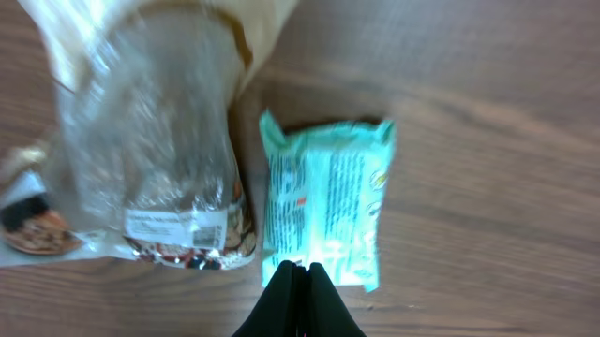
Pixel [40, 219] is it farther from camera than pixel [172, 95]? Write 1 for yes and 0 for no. 1
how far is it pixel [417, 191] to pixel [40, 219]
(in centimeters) Approx. 22.0 cm.
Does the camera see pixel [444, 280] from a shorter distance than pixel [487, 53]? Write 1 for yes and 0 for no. 0
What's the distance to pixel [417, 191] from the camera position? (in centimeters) Approx. 19.7 cm.
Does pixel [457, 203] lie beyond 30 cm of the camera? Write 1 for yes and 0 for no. 0
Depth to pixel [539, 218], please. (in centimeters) Approx. 20.3 cm.
